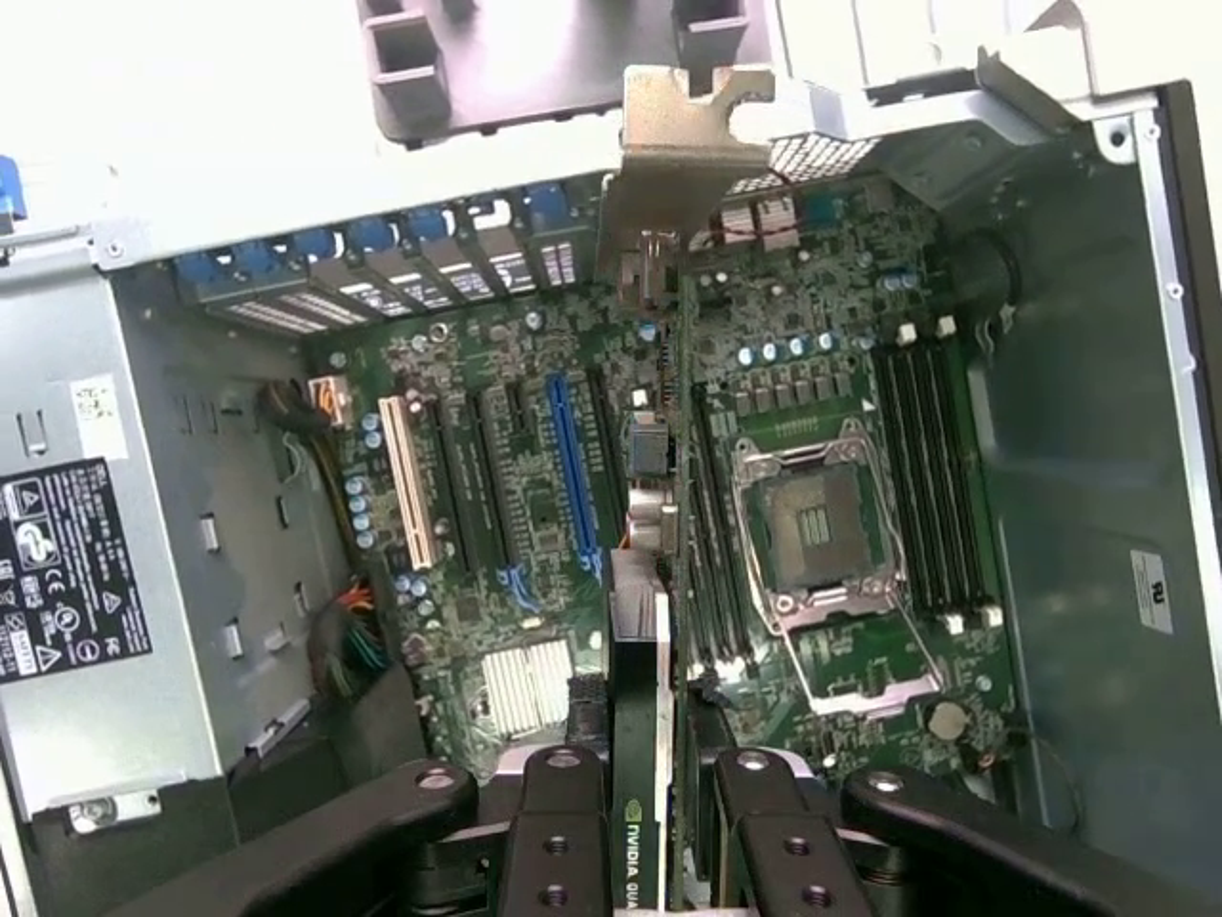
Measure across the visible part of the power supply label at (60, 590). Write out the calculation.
Real size ≈ 6.3 cm
Edges: (35, 473), (77, 667)
Size in the image = √((77 − 35)² + (667 − 473)²) = 198 px
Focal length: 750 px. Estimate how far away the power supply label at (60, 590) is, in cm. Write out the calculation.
Depth = focal length × real size ÷ size in the image = 750 × 6.3 ÷ 198 = 23.9 cm
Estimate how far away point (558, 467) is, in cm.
38.3
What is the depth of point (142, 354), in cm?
24.2
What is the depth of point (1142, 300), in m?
0.244
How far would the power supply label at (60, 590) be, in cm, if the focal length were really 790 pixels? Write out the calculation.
Depth = focal length × real size ÷ size in the image = 790 × 6.3 ÷ 198 = 25.1 cm
